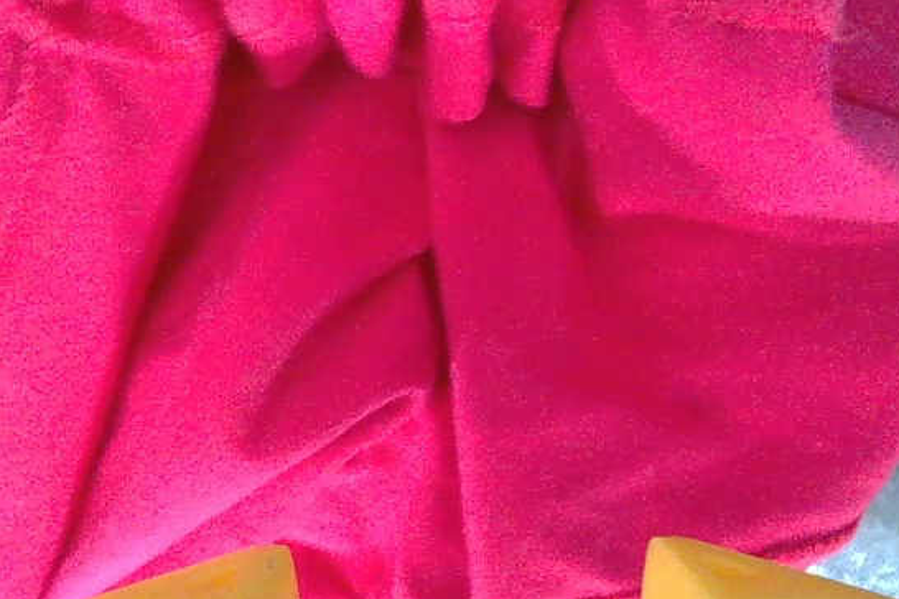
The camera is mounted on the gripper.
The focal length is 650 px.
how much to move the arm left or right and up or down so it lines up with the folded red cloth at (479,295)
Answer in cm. right: 0.2 cm, up: 2.3 cm
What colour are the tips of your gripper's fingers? Yellow
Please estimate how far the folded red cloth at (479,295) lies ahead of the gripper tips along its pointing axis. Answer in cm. ~4.9 cm
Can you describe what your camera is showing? A close-up of bright pink fabric with gathers and folds fills most of the view, with two yellow gripper fingertips at the bottom edge and a bit of grey surface at the right.
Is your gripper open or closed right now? It is open, with a wide gap between its two fingers.
